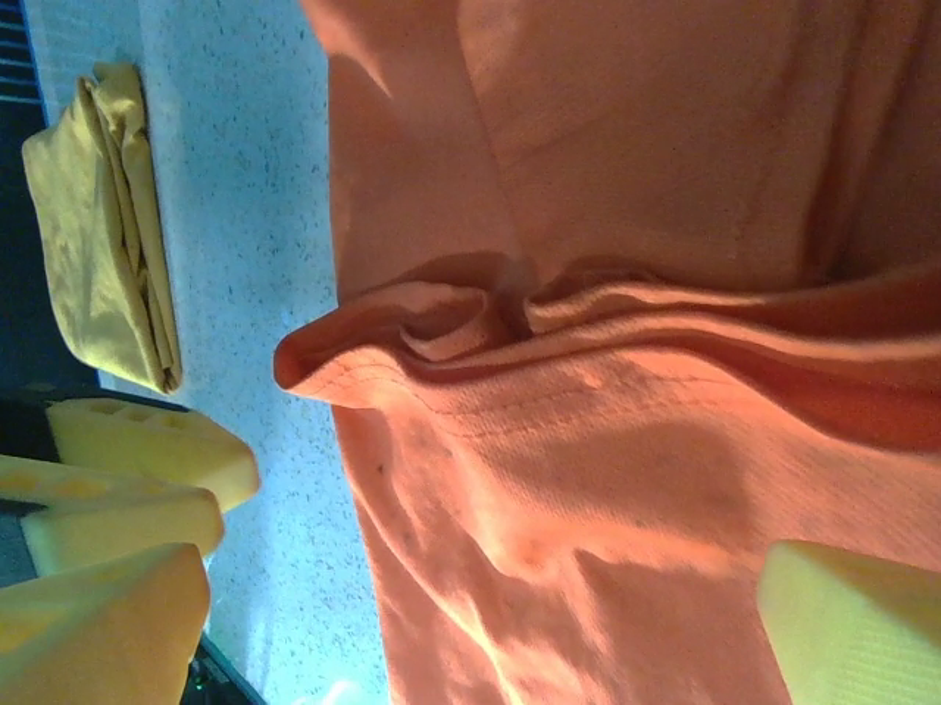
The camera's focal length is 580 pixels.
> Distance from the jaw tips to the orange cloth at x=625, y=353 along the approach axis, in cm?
2.8
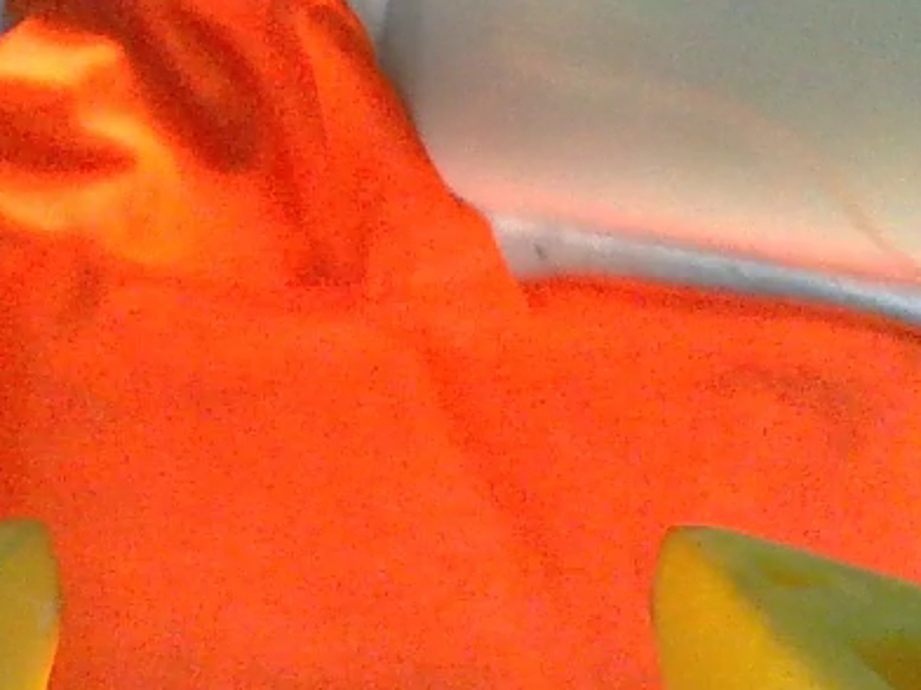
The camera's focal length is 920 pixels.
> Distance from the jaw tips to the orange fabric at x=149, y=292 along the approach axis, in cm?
13.0
